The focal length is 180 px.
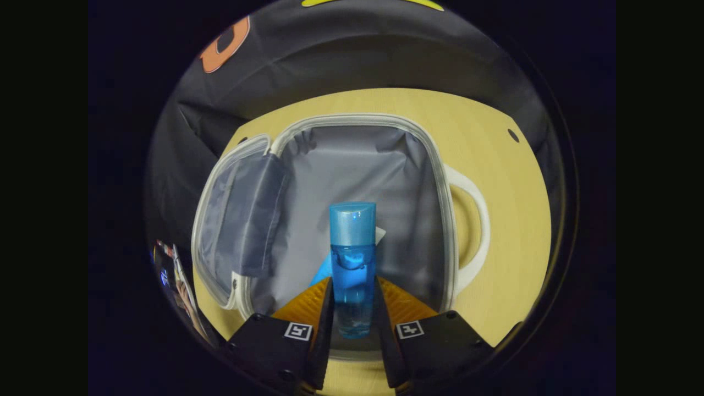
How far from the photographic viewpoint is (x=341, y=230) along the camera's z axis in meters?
0.121

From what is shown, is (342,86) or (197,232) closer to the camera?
(197,232)

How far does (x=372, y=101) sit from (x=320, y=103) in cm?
15.3

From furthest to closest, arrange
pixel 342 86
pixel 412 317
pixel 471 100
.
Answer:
pixel 342 86, pixel 471 100, pixel 412 317

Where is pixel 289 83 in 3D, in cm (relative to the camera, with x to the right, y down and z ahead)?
(-19.6, -48.5, 41.7)

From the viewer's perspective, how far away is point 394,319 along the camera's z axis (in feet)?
0.267

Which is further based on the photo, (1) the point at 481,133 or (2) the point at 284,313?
(1) the point at 481,133

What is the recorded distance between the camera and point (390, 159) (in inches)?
10.60

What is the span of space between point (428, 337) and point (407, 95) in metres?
0.539

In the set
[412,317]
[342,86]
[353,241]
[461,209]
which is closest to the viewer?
[412,317]

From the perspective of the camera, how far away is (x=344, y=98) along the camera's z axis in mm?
406

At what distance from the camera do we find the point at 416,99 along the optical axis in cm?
35.4

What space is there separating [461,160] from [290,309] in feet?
1.159

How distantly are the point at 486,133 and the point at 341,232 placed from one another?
0.421 metres

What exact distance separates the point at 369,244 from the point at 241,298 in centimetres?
19.6

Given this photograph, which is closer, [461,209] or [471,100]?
[461,209]

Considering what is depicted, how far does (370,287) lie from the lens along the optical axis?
0.426ft

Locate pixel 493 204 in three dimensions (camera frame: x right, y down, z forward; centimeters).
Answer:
(24.5, -1.9, 23.5)

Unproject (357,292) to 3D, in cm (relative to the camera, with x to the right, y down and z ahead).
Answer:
(0.6, 6.8, 12.7)

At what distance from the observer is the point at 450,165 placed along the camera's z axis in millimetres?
276

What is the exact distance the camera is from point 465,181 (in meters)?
0.197

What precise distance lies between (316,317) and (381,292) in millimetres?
52

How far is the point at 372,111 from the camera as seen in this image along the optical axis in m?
0.363
